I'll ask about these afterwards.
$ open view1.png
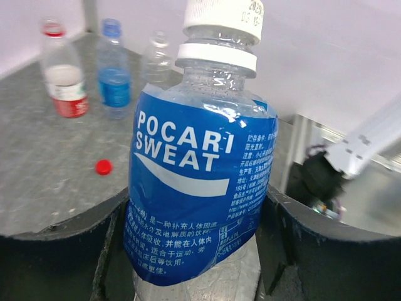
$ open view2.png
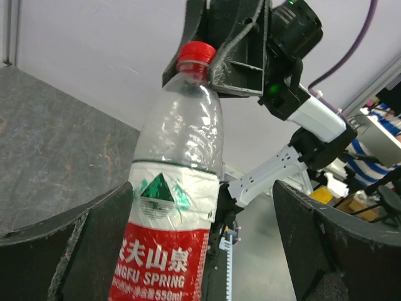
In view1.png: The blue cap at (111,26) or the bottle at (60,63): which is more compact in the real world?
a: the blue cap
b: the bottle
a
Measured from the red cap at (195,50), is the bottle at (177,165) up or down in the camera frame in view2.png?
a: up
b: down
b
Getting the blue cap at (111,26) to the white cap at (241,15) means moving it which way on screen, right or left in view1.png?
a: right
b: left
a
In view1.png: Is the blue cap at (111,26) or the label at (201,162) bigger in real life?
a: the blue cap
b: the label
b
